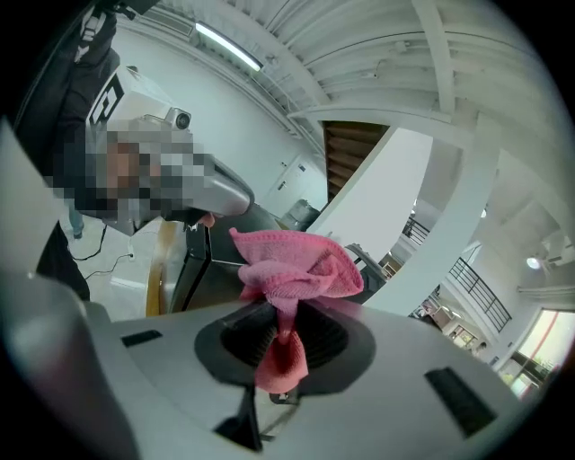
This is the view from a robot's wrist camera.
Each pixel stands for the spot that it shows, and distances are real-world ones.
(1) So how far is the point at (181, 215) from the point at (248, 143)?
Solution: 353cm
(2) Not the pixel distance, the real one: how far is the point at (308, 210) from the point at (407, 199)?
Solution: 207cm
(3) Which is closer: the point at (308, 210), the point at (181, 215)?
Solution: The point at (181, 215)
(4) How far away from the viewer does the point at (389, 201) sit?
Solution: 176cm
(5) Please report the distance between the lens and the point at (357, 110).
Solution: 119cm
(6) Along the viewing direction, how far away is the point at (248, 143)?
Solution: 293cm
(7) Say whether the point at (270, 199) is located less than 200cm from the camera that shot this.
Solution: No
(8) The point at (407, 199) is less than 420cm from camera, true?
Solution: Yes
